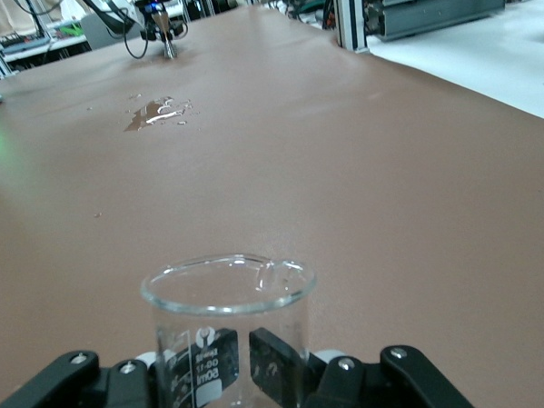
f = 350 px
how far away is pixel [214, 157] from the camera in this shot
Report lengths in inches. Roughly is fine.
Maybe 18in.

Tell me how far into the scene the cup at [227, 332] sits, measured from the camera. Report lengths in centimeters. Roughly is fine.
It's roughly 11cm from the lens.

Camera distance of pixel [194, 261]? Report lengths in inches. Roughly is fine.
I'd say 11in.

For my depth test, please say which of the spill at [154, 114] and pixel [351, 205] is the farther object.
the spill at [154, 114]

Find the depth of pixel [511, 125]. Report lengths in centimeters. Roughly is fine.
Estimated at 36cm.

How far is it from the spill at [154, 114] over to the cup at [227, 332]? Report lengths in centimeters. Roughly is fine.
Straight line: 61cm.

